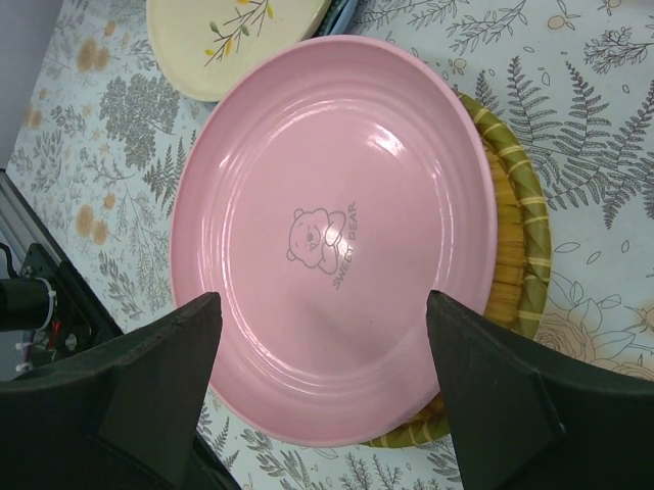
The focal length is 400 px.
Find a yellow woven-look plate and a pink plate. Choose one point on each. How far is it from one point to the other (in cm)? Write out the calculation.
Yellow woven-look plate: at (521, 280), depth ≈ 15.0 cm
Pink plate: at (334, 199), depth ≈ 20.8 cm
Gap across the image ≈ 7.9 cm
Depth gap = 20.8 - 15.0 = 5.8 cm
Straight-line distance = √(gap across the image² + depth gap²) = √(7.9² + 5.8²) = 9.8 cm
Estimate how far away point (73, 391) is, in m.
0.063
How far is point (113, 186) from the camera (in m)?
0.457
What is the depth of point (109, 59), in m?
0.486
